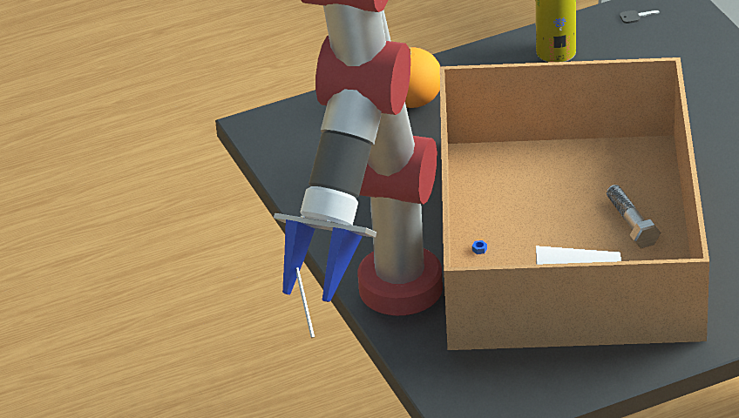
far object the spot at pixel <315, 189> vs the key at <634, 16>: the key at <634, 16>
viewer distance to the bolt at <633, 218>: 3.2m
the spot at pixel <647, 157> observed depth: 3.4m
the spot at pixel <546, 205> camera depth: 3.3m
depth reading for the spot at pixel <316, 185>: 2.8m
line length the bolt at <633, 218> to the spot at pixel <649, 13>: 0.5m
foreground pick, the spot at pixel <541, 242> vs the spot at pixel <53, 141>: the spot at pixel <541, 242>
